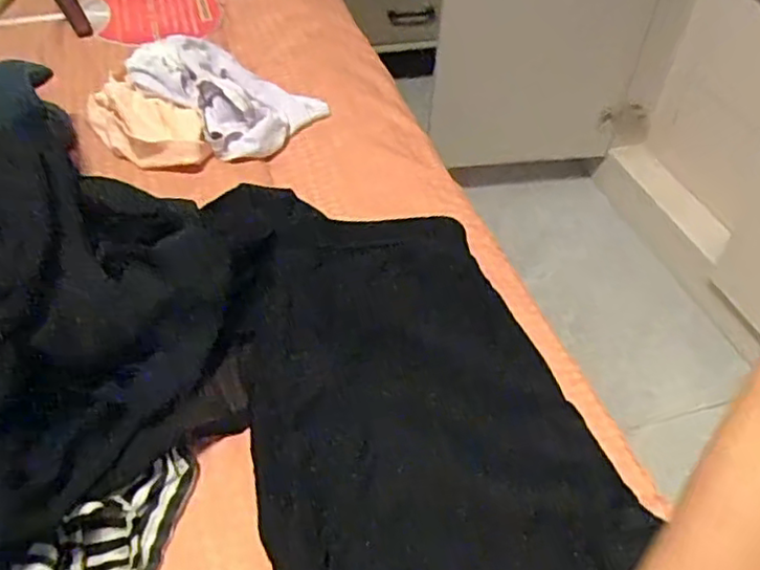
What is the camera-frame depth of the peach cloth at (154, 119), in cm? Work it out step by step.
Opposite edges: (88, 97), (207, 160)
Physical size across the view ≈ 15.6 cm
Size in pixels = √((207 - 88)² + (160 - 97)²) = 135 px
Focal length ≈ 710 px
Distance = focal length × physical size / size in pixels = 710 × 15.6 / 135 = 82.0 cm
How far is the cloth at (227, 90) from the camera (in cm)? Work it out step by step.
Opposite edges: (130, 55), (288, 138)
Physical size across the view ≈ 21.3 cm
Size in pixels = √((288 - 130)² + (138 - 55)²) = 178 px
Distance = focal length × physical size / size in pixels = 710 × 21.3 / 178 = 85.0 cm
